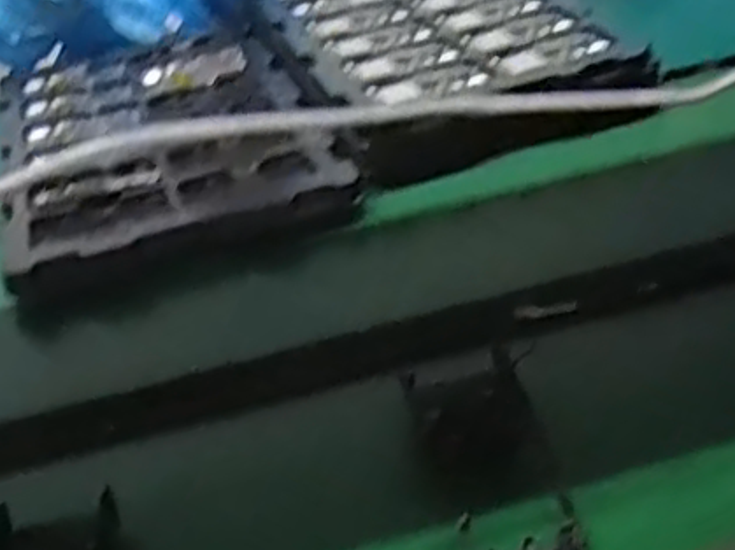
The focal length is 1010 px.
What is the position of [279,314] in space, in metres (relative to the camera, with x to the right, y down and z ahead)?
(-0.083, 0.038, 0.969)

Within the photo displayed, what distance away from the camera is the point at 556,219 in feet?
3.25

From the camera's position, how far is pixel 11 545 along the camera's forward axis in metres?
0.62

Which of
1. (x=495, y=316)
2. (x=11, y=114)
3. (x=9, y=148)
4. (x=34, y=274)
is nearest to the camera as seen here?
(x=495, y=316)

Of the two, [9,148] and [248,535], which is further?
[9,148]

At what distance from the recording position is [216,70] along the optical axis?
4.063 ft

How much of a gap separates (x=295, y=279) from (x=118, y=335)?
168 millimetres

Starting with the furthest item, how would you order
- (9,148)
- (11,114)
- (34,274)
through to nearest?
(11,114) > (9,148) > (34,274)

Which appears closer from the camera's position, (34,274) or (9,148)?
(34,274)

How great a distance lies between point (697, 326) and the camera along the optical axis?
813 millimetres

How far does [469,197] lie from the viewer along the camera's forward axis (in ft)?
3.19

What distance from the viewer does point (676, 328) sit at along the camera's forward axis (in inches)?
31.55

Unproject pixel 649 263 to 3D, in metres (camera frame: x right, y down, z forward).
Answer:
(0.227, -0.009, 0.805)

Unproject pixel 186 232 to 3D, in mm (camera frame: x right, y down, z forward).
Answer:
(-158, -38, 901)

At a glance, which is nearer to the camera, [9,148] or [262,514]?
[262,514]

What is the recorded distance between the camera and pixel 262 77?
1.19 m

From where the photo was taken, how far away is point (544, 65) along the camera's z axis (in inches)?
40.63

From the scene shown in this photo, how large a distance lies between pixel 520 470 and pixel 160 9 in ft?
3.43

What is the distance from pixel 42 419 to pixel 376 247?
1.149 ft

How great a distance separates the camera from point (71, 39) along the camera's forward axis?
1438mm

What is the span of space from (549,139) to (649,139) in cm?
9.8

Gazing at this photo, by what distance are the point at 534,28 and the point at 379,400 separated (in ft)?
1.72

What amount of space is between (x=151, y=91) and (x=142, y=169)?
0.686ft
